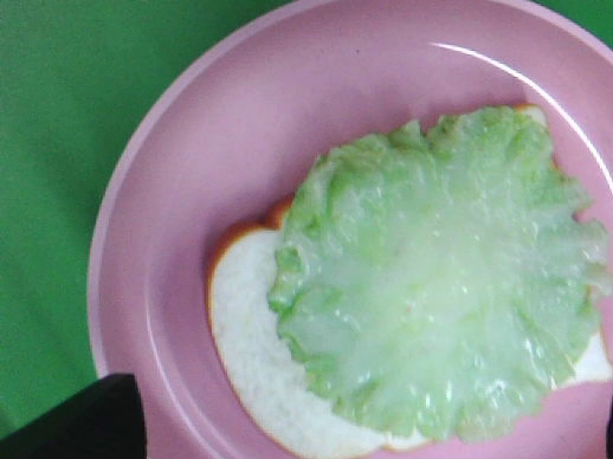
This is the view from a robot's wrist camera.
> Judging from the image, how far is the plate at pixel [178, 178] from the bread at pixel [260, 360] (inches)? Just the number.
2.6
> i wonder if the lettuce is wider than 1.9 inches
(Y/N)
Y.
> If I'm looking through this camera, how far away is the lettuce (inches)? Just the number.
7.7
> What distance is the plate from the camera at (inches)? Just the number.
7.4
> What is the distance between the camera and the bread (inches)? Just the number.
7.7
